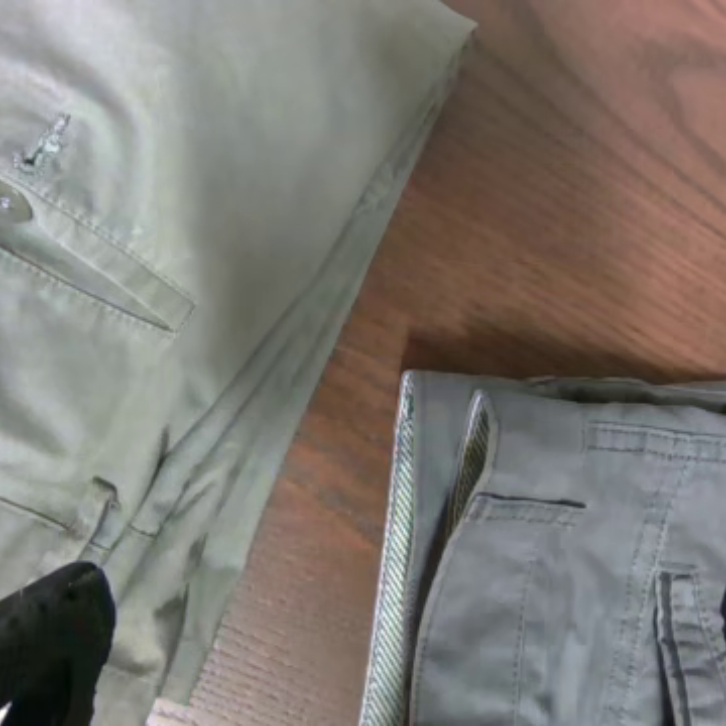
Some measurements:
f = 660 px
The side-to-side move that centers the gripper on the grey cloth @ (606, 491) is 7.3 centimetres to the right.
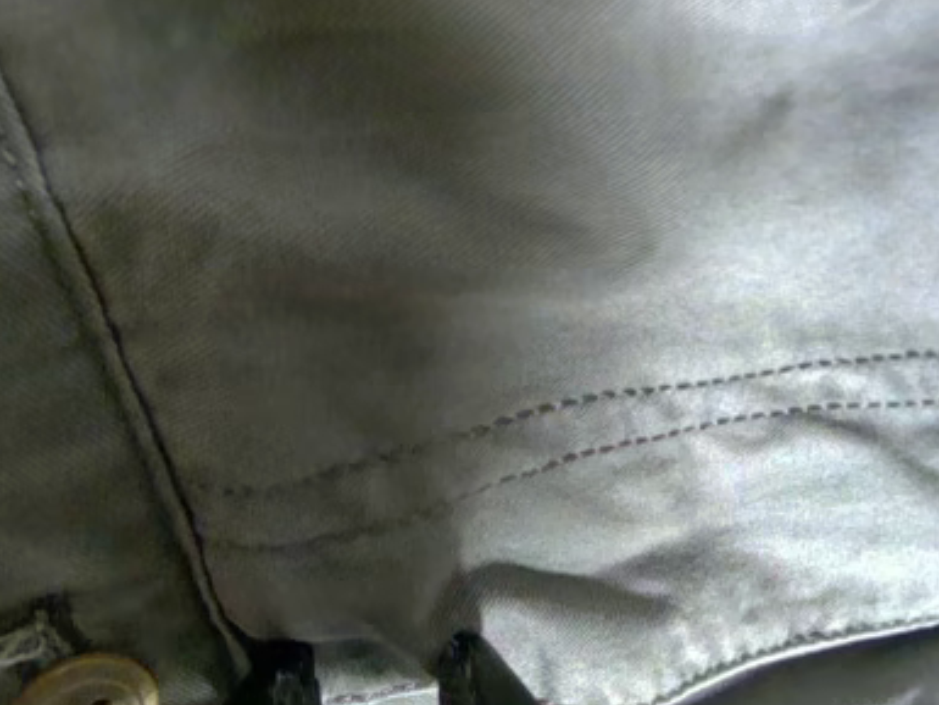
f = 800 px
The side-to-side move that centers the gripper on the grey cloth @ (359, 306) is 0.2 centimetres to the left.
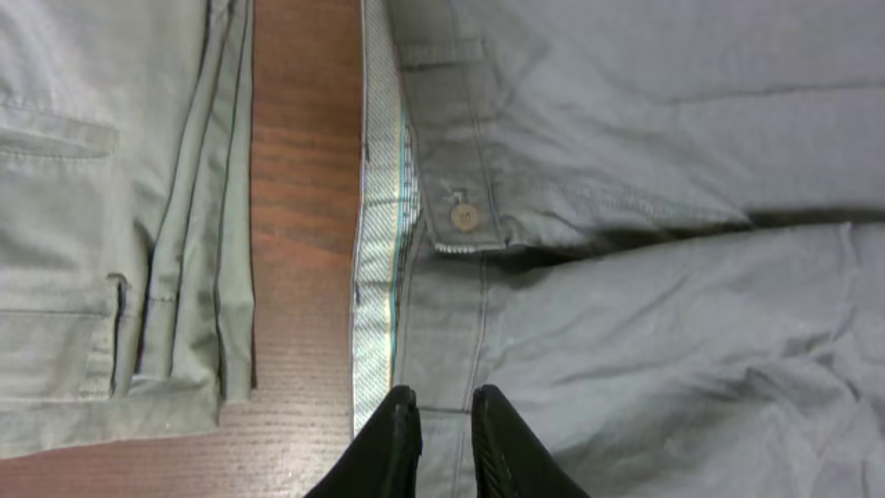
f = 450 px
The side-to-side move that centers the gripper on the welt pocket @ (42, 133) is 17.3 centimetres to the left.
